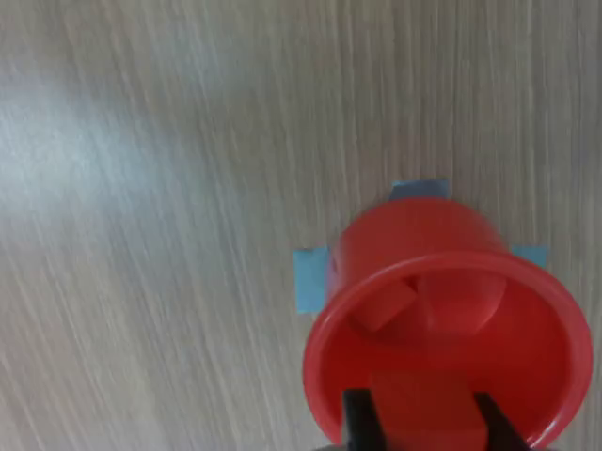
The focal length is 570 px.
* **range to the red cup at x=451, y=282 (millimeters):** 258
* **the spot at pixel x=375, y=47 to the red cup at x=451, y=282 dist (millimeters):** 107
* **direct distance the spot at pixel x=35, y=366–the spot at pixel x=349, y=350 (millimeters):** 159
* **sensor-to-spot at pixel x=42, y=160 distance (millimeters):** 246
